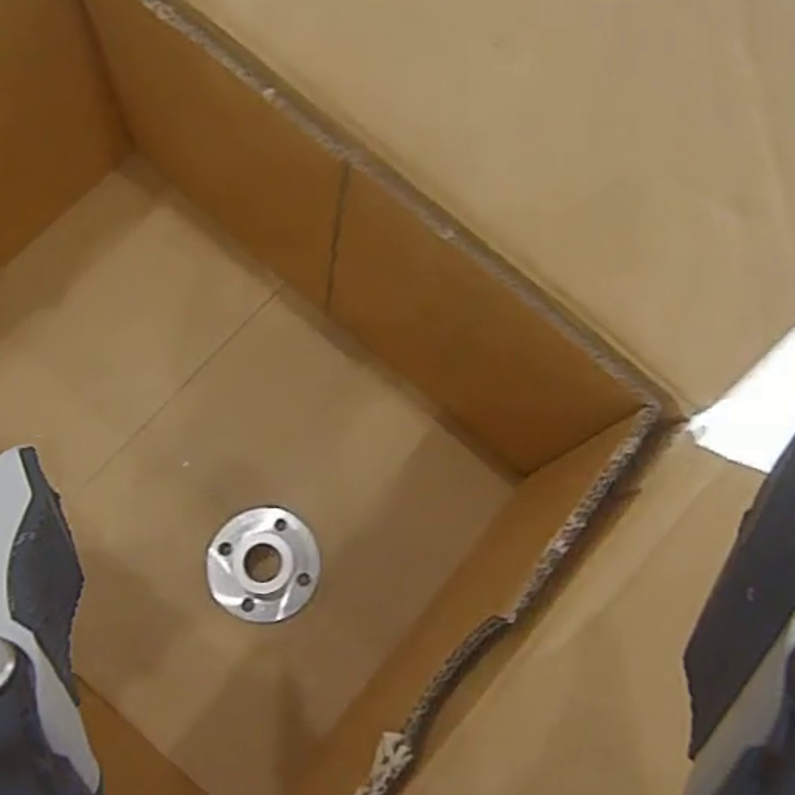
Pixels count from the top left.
How wide is the metal flanged bushing at pixel [264, 560], so I know how far to open the claw in cm? Answer: 5.6 centimeters.
What is the Euclidean distance between the metal flanged bushing at pixel [264, 560] and the cardboard box at pixel [382, 144] in cm? Answer: 21.4 centimeters.
Identify the one closer to the camera: the metal flanged bushing at pixel [264, 560] or the cardboard box. Answer: The cardboard box.
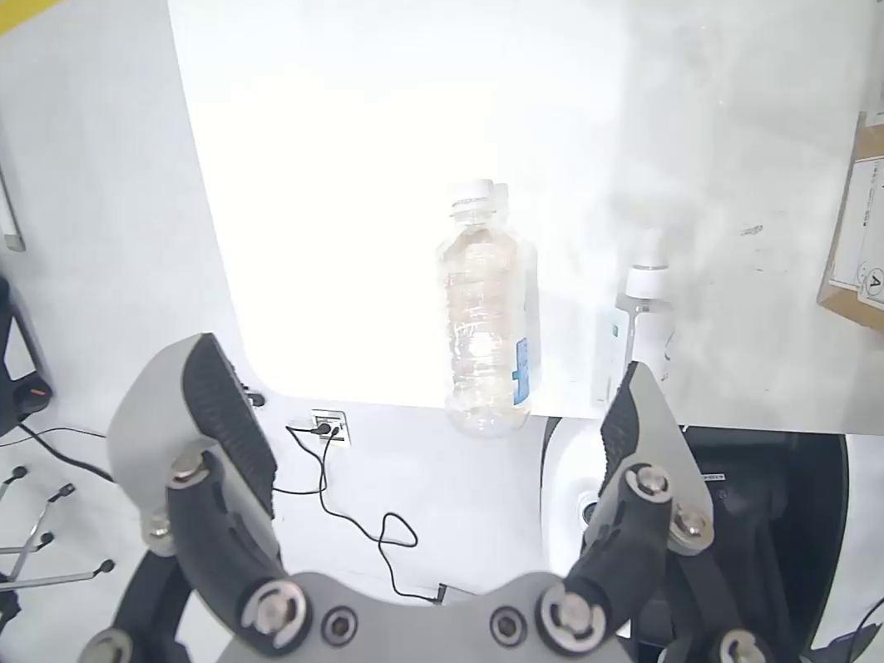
How wide is the bottle at pixel [482, 274], so I know how far to open the claw in cm? Answer: 6.0 centimeters.
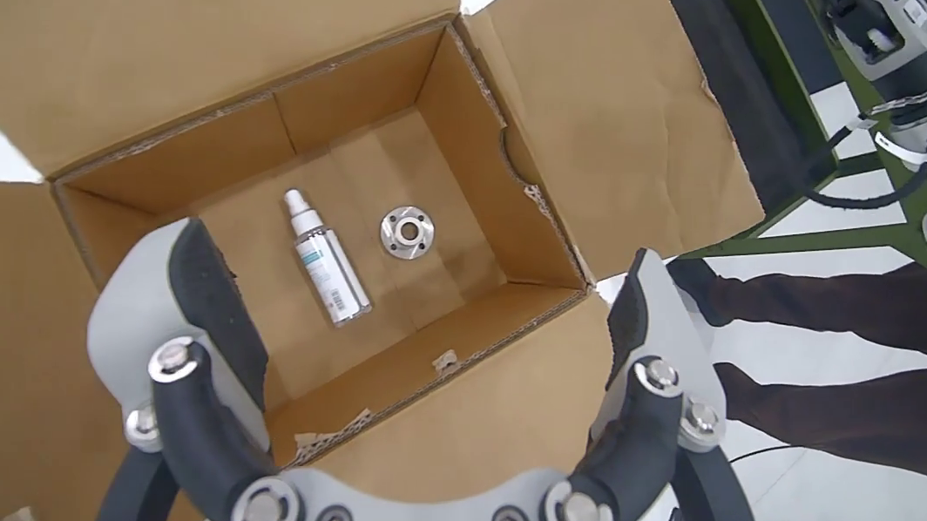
How wide is the round metal flange at pixel [405, 227], so I know how far to open the claw in cm? Answer: 5.4 centimeters.
